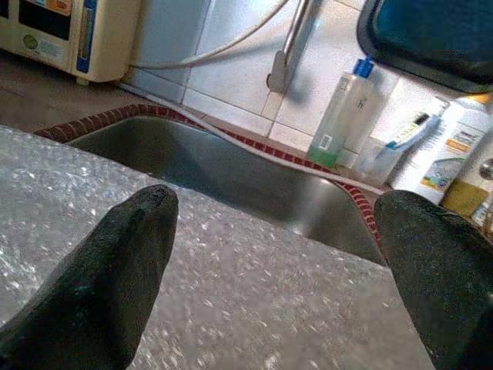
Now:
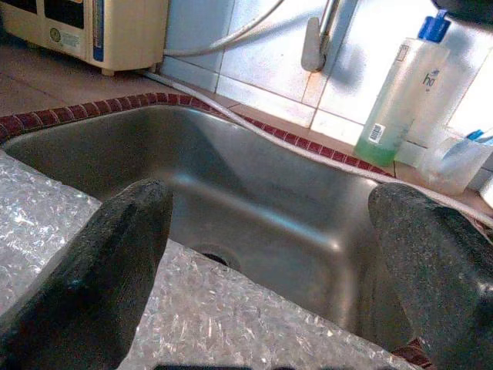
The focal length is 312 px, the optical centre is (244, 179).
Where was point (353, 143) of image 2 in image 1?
[305, 150]
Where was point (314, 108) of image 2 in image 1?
[272, 120]
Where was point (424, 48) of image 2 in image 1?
[358, 81]
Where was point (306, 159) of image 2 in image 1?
[274, 163]
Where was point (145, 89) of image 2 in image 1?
[125, 100]
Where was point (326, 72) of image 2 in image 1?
[282, 92]
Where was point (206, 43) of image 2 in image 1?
[176, 59]
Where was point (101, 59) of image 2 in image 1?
[85, 71]
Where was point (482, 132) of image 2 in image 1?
[396, 143]
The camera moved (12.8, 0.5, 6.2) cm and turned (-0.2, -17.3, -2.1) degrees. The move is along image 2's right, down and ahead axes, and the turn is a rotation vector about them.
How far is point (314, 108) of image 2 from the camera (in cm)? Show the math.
Match in image 1: (272, 120)
Lens distortion: small
With the camera's turn undone = (272, 120) rotated by (0.2, 17.3, 2.1) degrees = (375, 117)
Disparity in x = 375 - 314 = 61 px
Pixels from centre = 375 - 244 = 131 px
Depth = (focal length * move right - pixels from centre * move ahead) / disparity = (312 * 12.8 - 131 * 6.2) / 61 = (3993.6 - 812.2) / 61 = 3181.4 / 61 = 52.2 cm
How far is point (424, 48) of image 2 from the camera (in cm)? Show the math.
Match in image 1: (358, 81)
Lens distortion: small
With the camera's turn undone = (358, 81) rotated by (0.2, 17.3, 2.1) degrees = (487, 69)
Disparity in x = 487 - 424 = 63 px
Pixels from centre = 487 - 244 = 243 px
Depth = (focal length * move right - pixels from centre * move ahead) / disparity = (312 * 12.8 - 243 * 6.2) / 63 = (3993.6 - 1506.6) / 63 = 2487 / 63 = 39.5 cm
